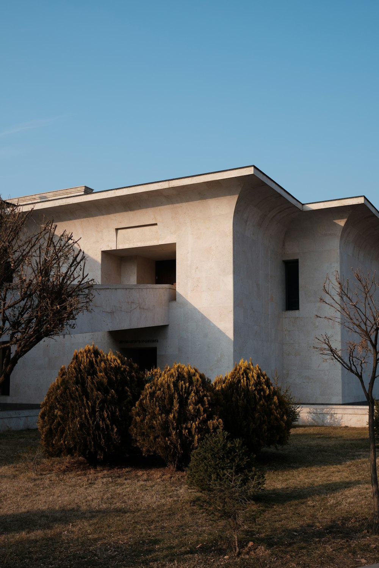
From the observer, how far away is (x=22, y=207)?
24.9 metres

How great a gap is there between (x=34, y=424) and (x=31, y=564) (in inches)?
542

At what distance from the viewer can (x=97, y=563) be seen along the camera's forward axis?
21.4ft

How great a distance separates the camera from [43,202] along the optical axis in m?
26.0

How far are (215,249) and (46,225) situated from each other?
9.93 metres

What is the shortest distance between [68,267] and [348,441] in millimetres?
9614

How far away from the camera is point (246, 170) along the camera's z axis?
21.5 metres

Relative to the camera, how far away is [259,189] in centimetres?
2306

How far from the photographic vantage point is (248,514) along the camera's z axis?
27.3 ft

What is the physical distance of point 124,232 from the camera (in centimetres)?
2583

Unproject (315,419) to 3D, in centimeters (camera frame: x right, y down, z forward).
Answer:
(481, 519, 2189)

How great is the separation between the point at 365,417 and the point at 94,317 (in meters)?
10.5

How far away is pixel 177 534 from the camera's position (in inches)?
301

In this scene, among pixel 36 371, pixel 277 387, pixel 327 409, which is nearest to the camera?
pixel 277 387

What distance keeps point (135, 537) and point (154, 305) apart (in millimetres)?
16094

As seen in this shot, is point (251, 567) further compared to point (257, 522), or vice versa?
point (257, 522)

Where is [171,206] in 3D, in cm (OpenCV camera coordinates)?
(-75, -331, 2444)

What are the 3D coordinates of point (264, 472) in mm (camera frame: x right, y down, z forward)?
(1452, 3650, 11086)

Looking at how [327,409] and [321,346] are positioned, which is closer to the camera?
[327,409]

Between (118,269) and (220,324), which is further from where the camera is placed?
(118,269)

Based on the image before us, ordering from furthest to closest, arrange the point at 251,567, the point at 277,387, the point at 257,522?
the point at 277,387 → the point at 257,522 → the point at 251,567

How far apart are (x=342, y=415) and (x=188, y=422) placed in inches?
448

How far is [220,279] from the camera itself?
23.2 m
